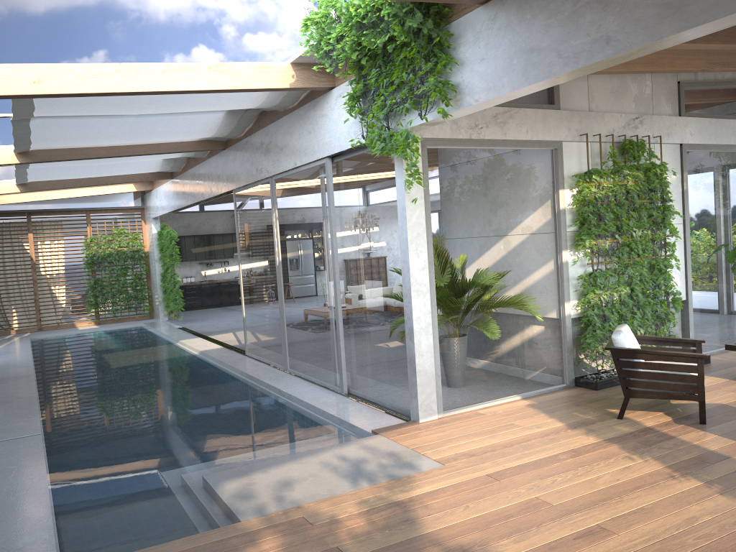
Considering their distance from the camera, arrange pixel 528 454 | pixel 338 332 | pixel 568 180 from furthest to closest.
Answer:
pixel 338 332
pixel 568 180
pixel 528 454

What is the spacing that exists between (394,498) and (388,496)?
56 millimetres

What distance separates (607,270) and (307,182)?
11.8ft

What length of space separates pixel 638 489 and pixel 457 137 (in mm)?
3474

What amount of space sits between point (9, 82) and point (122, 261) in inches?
485

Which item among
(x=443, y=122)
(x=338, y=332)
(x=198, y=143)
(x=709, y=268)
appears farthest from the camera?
(x=198, y=143)

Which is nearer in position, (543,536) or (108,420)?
(543,536)

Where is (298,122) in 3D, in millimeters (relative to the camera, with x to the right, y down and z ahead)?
(-852, -1884, 7825)

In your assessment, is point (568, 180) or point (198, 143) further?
point (198, 143)

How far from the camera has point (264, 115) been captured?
891 cm

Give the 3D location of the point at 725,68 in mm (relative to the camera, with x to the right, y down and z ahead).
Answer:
(4093, -2373, 7295)

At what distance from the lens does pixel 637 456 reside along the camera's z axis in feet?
15.5

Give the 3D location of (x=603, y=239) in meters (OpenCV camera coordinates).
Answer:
(2.54, -0.39, 6.86)

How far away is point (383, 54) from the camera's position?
5756 millimetres

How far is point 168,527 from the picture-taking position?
4249mm

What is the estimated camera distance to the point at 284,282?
28.7 feet

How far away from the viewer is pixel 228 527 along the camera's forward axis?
13.1 ft

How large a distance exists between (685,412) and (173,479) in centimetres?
449

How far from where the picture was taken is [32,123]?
7.78m

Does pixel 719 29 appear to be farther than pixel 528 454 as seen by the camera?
No

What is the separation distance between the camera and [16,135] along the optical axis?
7.92 metres

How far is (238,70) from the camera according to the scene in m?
6.40

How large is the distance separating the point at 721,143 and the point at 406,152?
16.6 ft
